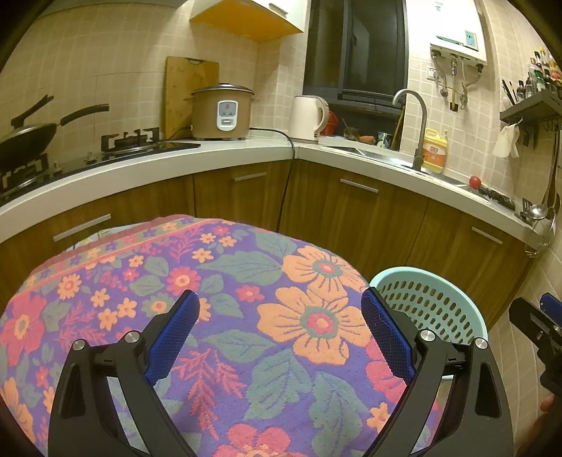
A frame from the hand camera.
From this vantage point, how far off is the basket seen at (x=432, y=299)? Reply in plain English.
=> The depth of the basket seen at (x=432, y=299) is 0.379 metres.
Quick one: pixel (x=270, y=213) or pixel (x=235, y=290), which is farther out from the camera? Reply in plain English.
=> Ranking pixel (x=235, y=290) and pixel (x=270, y=213) by depth, the farther comes out as pixel (x=270, y=213).
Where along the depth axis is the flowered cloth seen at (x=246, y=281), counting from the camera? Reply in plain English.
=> The range from the camera to the flowered cloth seen at (x=246, y=281) is 0.254 metres.
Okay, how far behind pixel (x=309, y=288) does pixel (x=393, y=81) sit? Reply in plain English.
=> Seen from the camera, pixel (x=393, y=81) lies further off than pixel (x=309, y=288) by about 0.664 metres.
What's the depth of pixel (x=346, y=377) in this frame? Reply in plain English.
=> From the viewpoint of this photo, pixel (x=346, y=377) is 0.151 metres away.
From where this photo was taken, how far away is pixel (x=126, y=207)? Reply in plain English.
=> The camera is separated from pixel (x=126, y=207) by 0.369 metres.
